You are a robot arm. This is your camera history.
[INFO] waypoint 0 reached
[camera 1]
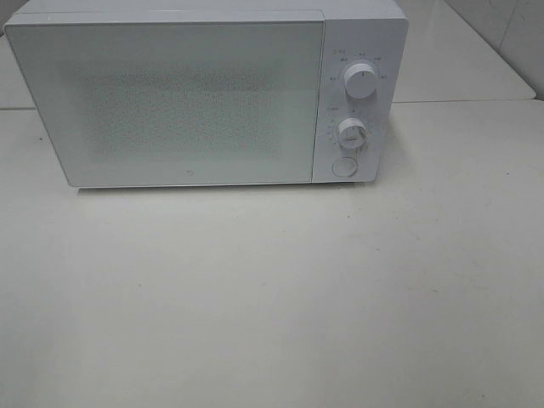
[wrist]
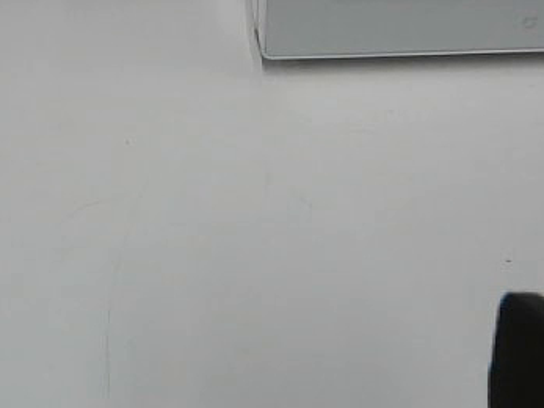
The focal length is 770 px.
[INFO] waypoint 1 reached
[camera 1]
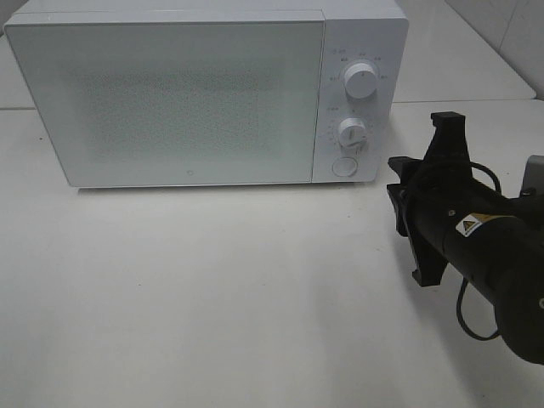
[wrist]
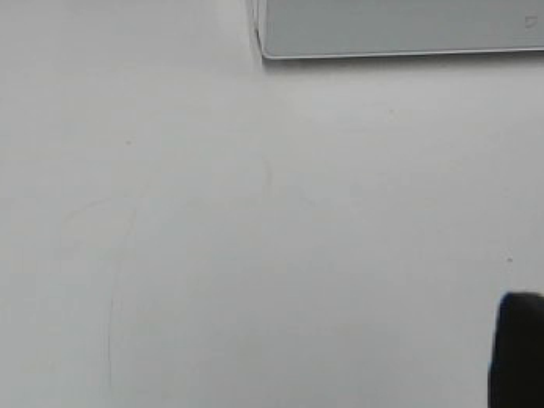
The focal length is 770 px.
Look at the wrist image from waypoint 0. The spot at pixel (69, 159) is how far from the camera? 0.49 metres
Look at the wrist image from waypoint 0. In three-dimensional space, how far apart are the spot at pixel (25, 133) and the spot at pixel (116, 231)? 0.11 metres
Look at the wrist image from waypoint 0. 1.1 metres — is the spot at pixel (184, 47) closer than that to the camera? yes
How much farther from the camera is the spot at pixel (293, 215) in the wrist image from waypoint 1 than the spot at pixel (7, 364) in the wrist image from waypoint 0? 0.07 metres
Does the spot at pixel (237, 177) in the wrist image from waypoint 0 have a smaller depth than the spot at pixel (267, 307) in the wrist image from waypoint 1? no
